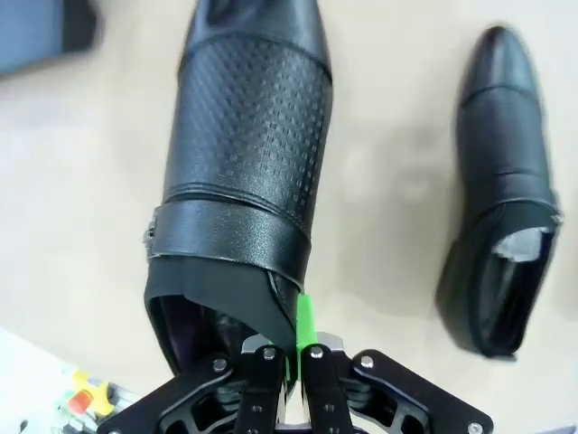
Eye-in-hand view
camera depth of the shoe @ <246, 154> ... 115 millimeters.
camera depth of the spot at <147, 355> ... 336 millimeters.
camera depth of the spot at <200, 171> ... 116 millimeters.
